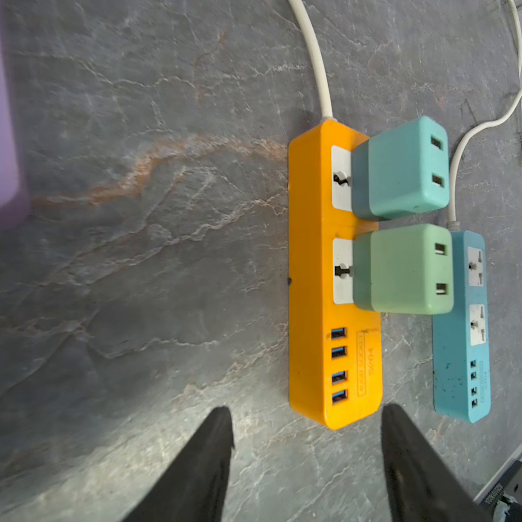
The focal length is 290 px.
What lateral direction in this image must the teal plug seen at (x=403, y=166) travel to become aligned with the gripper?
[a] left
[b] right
a
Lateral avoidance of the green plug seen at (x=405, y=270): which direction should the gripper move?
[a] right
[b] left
b
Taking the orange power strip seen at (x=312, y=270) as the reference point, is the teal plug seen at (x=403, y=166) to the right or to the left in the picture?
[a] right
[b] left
a
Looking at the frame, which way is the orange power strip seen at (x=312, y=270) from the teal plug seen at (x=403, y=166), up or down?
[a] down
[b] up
a
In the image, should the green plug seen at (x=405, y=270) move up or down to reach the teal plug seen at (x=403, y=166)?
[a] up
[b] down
a
